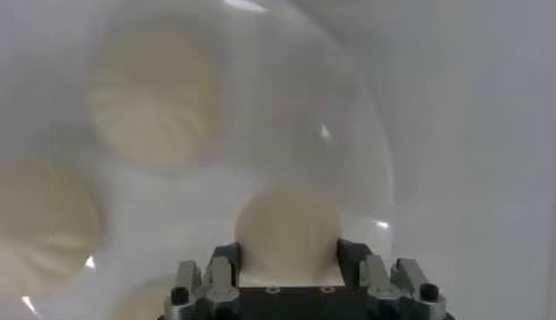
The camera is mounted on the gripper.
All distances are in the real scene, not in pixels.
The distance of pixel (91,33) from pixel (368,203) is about 0.218 m.
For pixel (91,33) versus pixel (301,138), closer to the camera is pixel (91,33).
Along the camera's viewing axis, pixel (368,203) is 0.283 m out.
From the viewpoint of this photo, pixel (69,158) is 0.237 m away.
